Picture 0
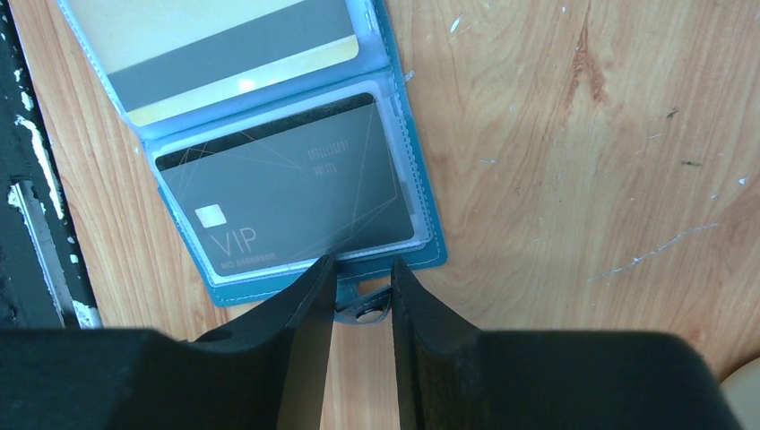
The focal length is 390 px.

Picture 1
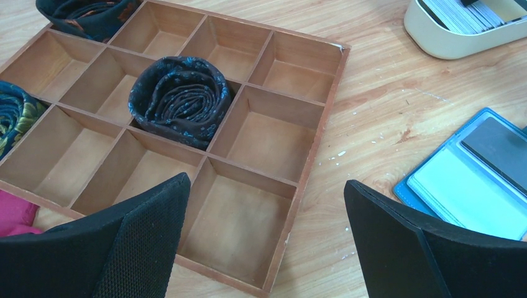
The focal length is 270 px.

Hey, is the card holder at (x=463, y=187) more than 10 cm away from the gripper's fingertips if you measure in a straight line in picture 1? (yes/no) Yes.
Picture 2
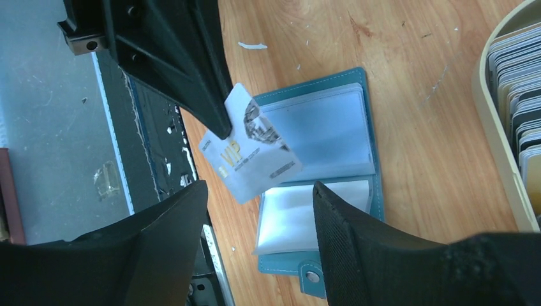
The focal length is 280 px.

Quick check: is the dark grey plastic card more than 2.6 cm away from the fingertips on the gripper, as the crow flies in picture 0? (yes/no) Yes.
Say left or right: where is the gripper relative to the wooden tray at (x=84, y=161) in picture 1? Right.
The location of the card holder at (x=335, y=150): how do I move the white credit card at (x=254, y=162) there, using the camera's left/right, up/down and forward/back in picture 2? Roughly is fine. 6 cm right, 1 cm up and 6 cm forward.
